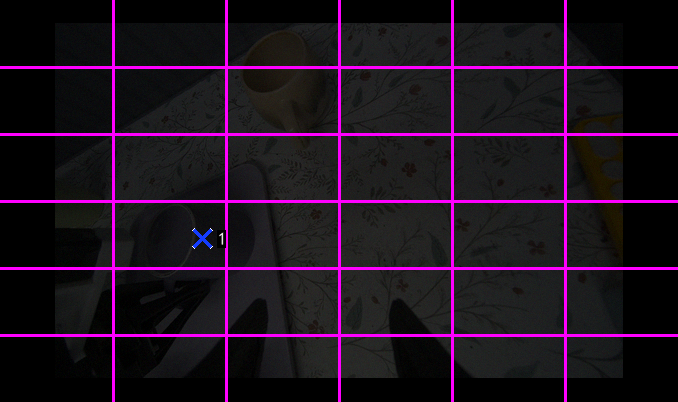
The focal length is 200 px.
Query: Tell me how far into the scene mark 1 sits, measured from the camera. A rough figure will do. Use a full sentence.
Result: In this image, the depth of mark 1 is roughly 210 millimetres.
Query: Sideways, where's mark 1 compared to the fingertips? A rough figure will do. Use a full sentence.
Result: The horizontal offset in the image from the tool tip to mark 1 is 131 millimetres to the left.
